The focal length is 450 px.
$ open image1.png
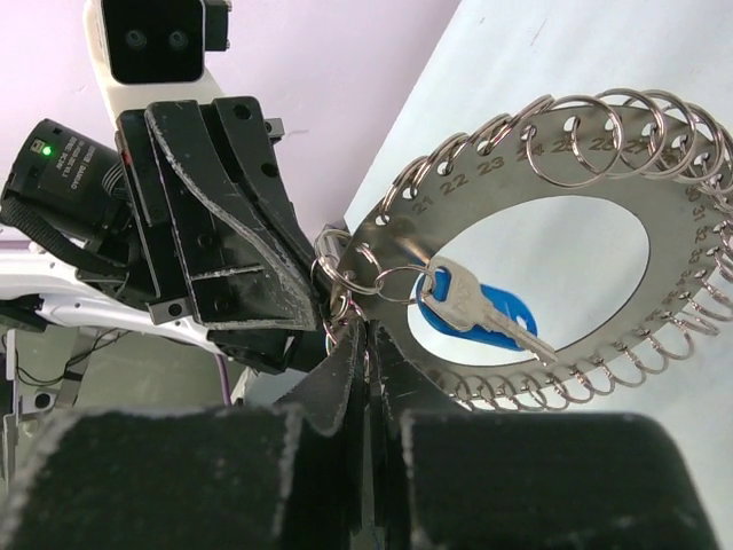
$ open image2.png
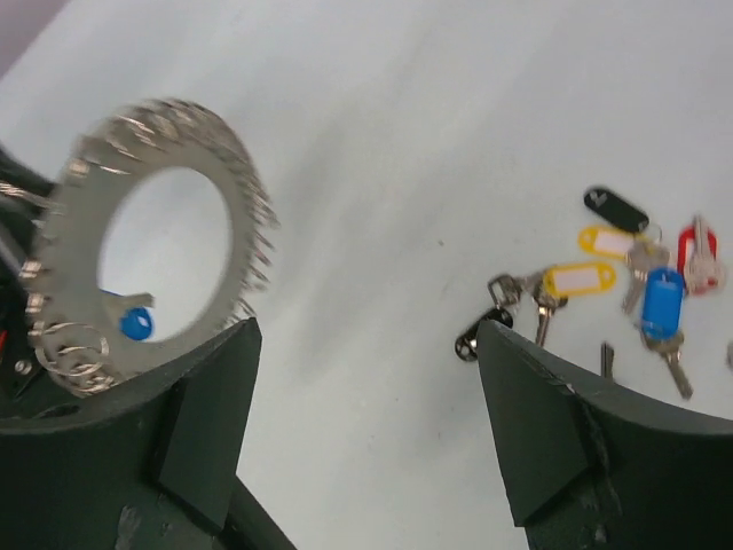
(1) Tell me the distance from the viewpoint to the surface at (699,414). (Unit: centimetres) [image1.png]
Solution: around 19.9 cm
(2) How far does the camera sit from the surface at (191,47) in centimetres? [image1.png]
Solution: around 20.7 cm
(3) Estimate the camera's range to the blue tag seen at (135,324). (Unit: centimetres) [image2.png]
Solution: around 20.4 cm
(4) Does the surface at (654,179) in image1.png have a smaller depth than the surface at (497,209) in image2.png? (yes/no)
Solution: yes
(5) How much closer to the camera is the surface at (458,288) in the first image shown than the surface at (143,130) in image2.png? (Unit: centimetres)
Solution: 2.8 cm
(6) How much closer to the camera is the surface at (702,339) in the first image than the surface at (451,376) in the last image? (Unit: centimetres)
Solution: 12.2 cm
